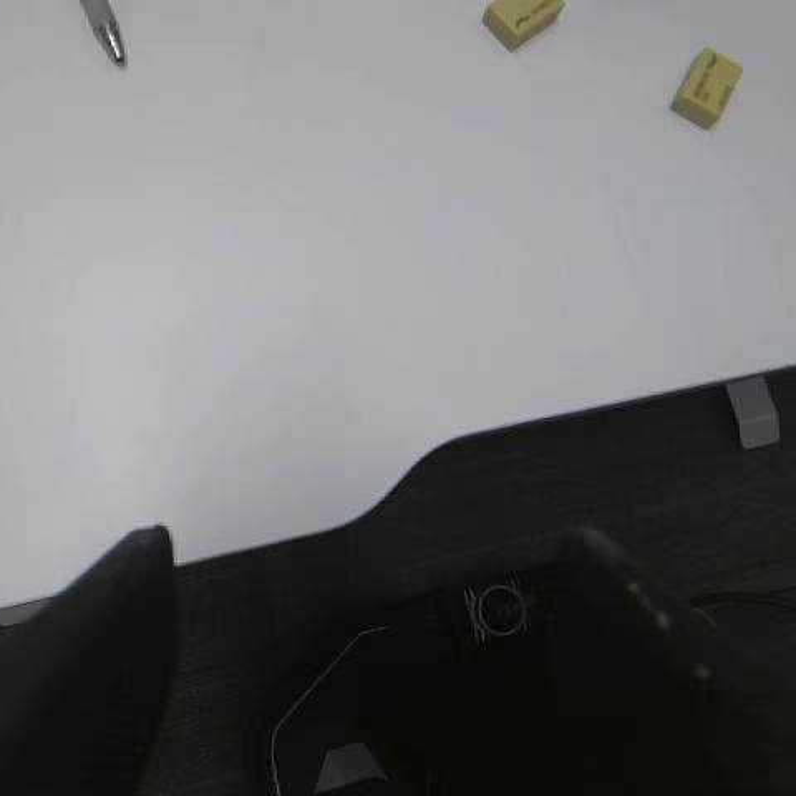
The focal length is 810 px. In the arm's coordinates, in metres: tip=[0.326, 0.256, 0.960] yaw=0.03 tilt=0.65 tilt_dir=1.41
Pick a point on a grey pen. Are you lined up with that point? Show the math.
Grey pen: at (110, 45)
Spot straight below the gripper: (239, 596)
Gap right in the image ≈ -0.079 m
Gap up in the image ≈ 0.225 m
Image right, in the arm's axes = (cos(yaw), sin(yaw)) = (cos(0.03), sin(0.03)) = (1.000, 0.030)
Image up, in the arm's axes = (-sin(yaw), cos(yaw)) = (-0.030, 1.000)
Move = gap right × image right + gap up × image up = -0.079 × (1.000, 0.030) + 0.225 × (-0.030, 1.000) = (-0.086, 0.223) m
Goal = tip + move = (0.326, 0.256) + (-0.086, 0.223) = (0.240, 0.479) m
Length of the move = √((-0.086)² + 0.223²) = 0.239 m
Lined up (within 0.02 m)? 0.239 ≥ 0.02, so no
